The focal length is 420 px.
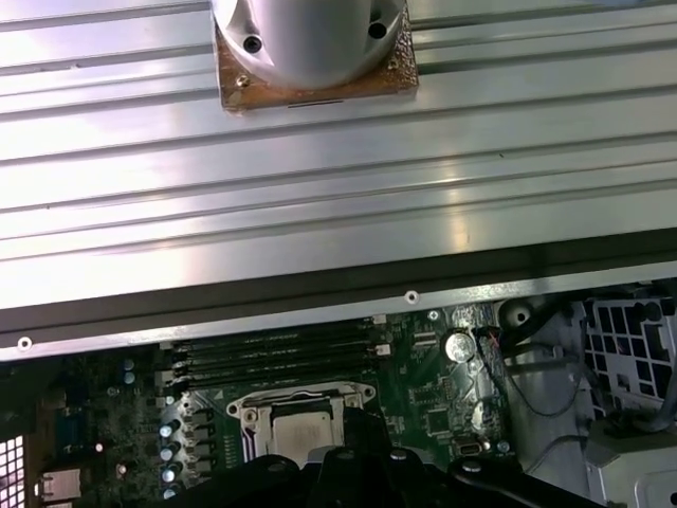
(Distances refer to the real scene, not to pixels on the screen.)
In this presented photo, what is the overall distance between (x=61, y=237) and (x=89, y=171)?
0.186 feet

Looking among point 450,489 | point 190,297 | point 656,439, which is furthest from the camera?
point 656,439

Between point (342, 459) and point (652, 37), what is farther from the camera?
point (652, 37)

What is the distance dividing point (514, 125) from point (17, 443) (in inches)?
16.19

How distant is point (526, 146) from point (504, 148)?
1.9cm

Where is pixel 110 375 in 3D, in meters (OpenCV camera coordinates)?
(-0.159, 0.081, 0.289)

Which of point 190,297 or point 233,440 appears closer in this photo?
point 190,297

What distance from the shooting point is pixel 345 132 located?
34.0cm

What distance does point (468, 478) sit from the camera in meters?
0.103

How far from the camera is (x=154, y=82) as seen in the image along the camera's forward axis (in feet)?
1.126

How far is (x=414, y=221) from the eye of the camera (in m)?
0.332

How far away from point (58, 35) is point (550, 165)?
1.390ft

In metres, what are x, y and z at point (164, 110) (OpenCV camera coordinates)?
(-0.143, -0.121, 0.340)

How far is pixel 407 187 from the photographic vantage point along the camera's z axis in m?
0.336

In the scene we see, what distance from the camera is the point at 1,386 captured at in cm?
20.5

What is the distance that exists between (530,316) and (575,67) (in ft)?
0.708

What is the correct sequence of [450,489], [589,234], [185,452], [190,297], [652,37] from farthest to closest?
[652,37] → [589,234] → [185,452] → [190,297] → [450,489]

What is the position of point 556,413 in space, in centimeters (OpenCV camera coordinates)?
(14.3, 10.1, 27.1)

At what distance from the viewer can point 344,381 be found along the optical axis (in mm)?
288

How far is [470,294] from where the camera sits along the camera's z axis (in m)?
0.149

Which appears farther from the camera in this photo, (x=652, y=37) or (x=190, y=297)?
(x=652, y=37)

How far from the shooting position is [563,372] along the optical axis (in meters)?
0.307

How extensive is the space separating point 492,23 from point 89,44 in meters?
0.341
